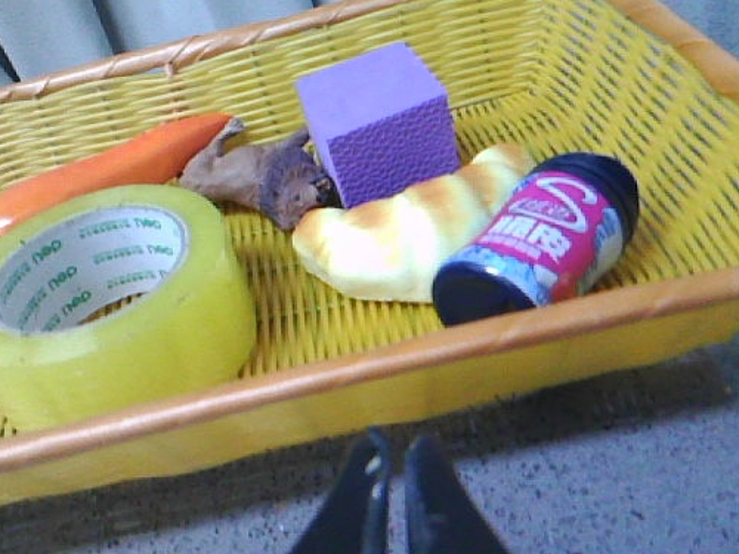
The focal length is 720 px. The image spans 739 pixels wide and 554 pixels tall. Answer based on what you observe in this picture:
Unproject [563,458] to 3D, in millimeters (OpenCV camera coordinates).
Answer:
(66, 62, 245)

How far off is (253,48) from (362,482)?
362 millimetres

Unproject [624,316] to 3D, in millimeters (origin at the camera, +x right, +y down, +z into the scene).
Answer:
(68, 11, 192)

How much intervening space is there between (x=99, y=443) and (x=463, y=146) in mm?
259

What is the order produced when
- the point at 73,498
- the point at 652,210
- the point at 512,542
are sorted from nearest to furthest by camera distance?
the point at 512,542
the point at 73,498
the point at 652,210

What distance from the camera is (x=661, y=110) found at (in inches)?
11.98

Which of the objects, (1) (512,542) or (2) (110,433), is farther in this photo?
(1) (512,542)

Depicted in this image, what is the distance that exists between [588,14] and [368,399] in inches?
9.85

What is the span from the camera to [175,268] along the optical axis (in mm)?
276

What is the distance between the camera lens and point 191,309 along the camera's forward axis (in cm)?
26.2

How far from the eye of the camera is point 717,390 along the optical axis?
0.25 metres

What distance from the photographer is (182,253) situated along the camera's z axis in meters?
0.28

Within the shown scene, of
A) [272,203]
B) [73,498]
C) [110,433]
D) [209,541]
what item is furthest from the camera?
[272,203]

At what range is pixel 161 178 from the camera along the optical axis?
39.5cm

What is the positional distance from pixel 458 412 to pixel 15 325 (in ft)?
0.58

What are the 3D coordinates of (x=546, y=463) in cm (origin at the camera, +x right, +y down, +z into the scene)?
(6.0, 6.4, 24.6)

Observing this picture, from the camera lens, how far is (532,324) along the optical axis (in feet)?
0.64

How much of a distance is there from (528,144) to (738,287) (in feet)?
0.67

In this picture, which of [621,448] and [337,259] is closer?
[621,448]

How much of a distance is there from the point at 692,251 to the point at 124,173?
0.910 ft

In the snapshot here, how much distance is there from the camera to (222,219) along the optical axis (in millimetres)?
298

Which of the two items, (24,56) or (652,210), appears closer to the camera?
(652,210)

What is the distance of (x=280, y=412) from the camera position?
209 millimetres
